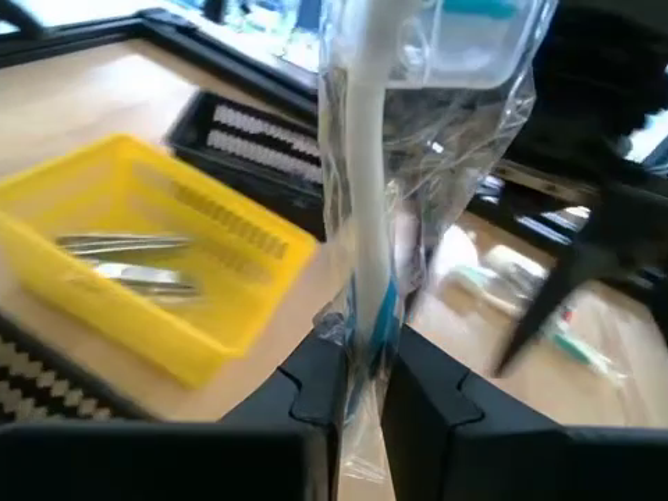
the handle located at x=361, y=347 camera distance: 9cm
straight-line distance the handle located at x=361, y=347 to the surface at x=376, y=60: 5cm
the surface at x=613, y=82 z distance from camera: 16cm
